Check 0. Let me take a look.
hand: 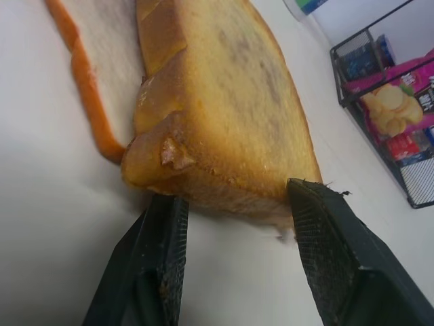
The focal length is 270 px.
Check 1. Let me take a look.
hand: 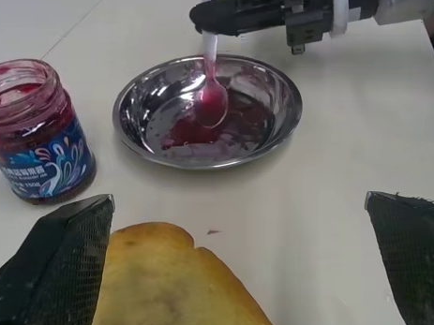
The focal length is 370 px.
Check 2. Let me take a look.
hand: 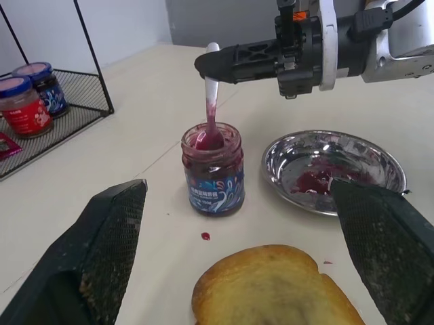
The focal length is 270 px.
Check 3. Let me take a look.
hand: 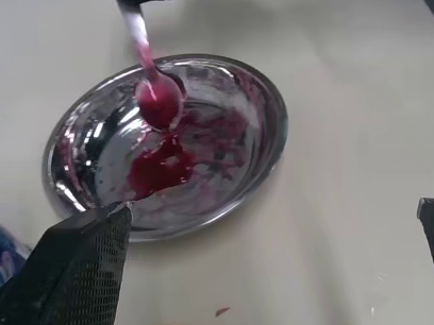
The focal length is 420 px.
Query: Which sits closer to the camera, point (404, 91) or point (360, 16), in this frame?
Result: point (404, 91)
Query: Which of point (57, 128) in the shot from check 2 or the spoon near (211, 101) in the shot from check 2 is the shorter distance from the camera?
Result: spoon near (211, 101) in the shot from check 2
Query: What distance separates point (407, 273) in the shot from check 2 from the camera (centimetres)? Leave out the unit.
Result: 6.3
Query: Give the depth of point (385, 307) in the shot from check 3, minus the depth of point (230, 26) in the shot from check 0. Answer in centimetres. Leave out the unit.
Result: 5.0
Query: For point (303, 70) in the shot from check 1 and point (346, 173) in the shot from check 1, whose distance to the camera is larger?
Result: point (303, 70) in the shot from check 1
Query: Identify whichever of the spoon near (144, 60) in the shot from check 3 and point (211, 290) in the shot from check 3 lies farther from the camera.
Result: spoon near (144, 60) in the shot from check 3
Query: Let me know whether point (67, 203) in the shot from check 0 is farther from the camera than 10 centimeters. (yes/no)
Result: No
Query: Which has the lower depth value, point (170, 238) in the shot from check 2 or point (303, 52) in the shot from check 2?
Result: point (303, 52) in the shot from check 2
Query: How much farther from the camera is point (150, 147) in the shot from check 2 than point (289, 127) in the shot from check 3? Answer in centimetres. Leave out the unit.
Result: 11.7
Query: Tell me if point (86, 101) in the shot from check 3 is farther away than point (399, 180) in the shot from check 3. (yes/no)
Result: Yes
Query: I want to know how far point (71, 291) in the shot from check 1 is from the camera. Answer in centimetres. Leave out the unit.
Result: 7.1
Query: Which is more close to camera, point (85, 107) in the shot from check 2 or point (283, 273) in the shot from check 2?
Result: point (283, 273) in the shot from check 2
